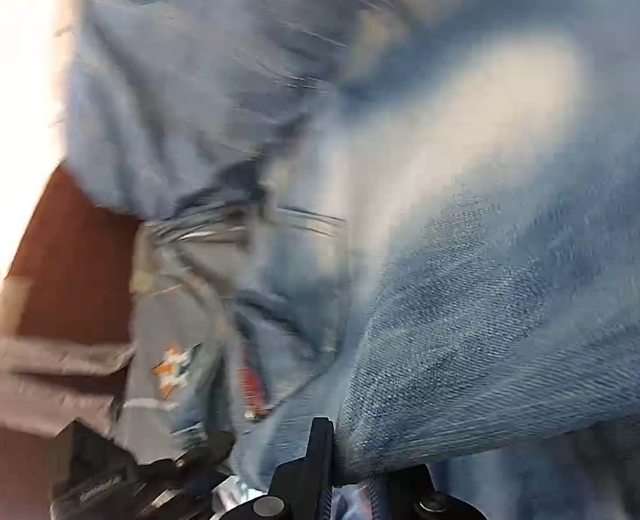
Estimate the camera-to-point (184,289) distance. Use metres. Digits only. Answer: 0.653
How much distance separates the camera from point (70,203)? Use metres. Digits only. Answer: 0.851
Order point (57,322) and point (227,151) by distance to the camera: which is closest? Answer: point (227,151)
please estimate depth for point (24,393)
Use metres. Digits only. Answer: 0.617
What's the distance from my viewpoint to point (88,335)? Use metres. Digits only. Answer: 0.739
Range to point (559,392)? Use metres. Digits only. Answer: 0.079
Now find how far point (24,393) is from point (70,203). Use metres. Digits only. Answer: 0.472
